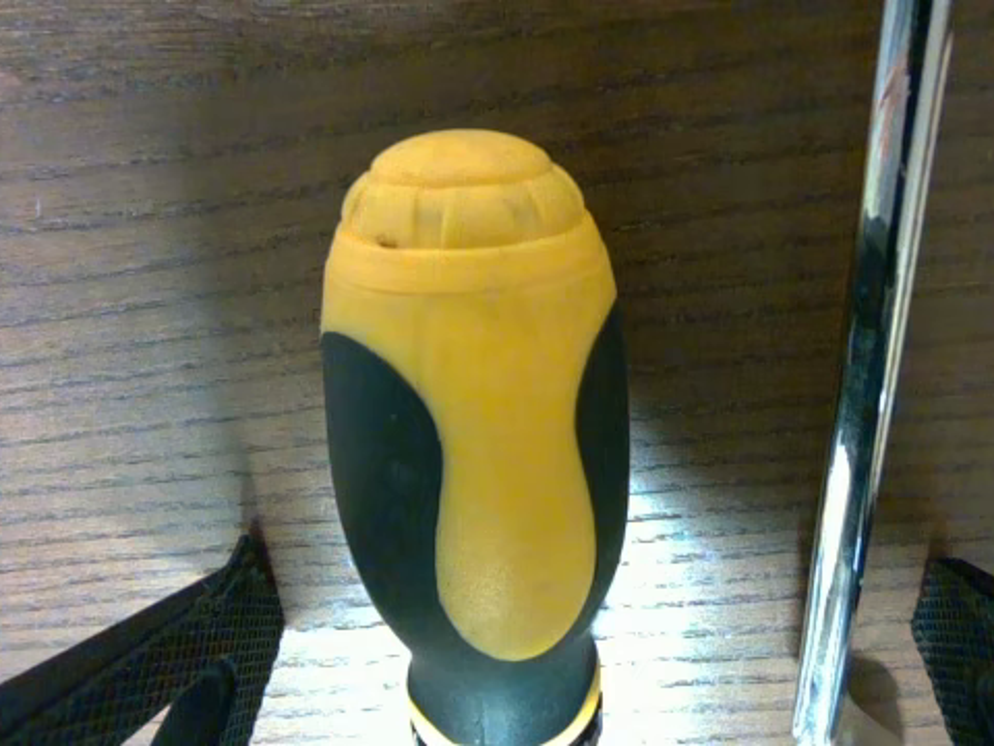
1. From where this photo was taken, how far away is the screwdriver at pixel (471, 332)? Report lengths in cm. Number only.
5.2
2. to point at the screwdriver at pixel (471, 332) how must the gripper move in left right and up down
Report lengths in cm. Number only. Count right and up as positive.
(-0.9, +5.2)
